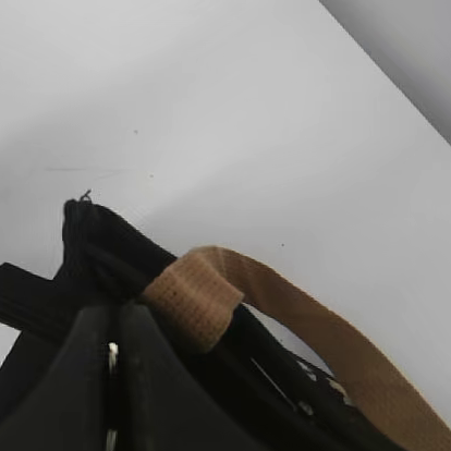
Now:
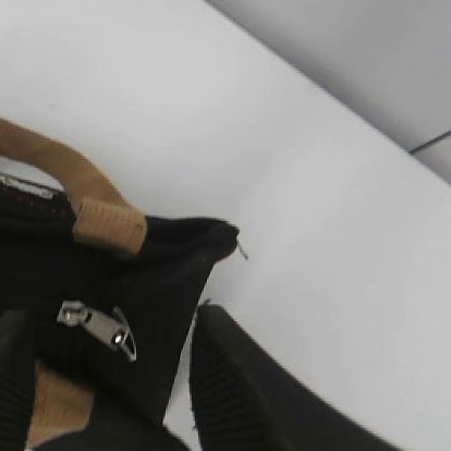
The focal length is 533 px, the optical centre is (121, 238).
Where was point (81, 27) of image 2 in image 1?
[324, 170]
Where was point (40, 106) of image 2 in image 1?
[267, 243]
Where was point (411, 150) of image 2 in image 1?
out of view
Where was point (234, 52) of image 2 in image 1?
out of view
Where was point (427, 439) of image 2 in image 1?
out of view
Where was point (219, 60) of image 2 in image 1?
out of view
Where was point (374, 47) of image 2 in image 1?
out of view
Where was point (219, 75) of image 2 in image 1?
out of view
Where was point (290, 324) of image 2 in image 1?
out of view
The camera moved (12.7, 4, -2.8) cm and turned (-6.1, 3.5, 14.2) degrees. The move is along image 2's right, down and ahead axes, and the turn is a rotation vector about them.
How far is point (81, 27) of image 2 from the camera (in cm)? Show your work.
Match in image 1: (324, 170)
Lens distortion: small
Without the rotation = (324, 170) rotated by (6.1, -3.5, -14.2) degrees = (262, 69)
Shift in x = 262 - 81 = 181 px
Pixels from centre = 262 - 121 = 141 px
Depth = (focal length * move right - pixels from centre * move ahead) / shift = (533 * 12.7 - 141 * (-2.8)) / 181 = (6769.1 - (-394.8)) / 181 = 7163.9 / 181 = 39.6 cm
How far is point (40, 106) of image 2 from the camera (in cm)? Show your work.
Match in image 1: (267, 243)
Lens distortion: small
Without the rotation = (267, 243) rotated by (6.1, -3.5, -14.2) degrees = (224, 155)
Shift in x = 224 - 40 = 184 px
Pixels from centre = 224 - 121 = 103 px
Depth = (focal length * move right - pixels from centre * move ahead) / shift = (533 * 12.7 - 103 * (-2.8)) / 184 = (6769.1 - (-288.4)) / 184 = 7057.5 / 184 = 38.4 cm
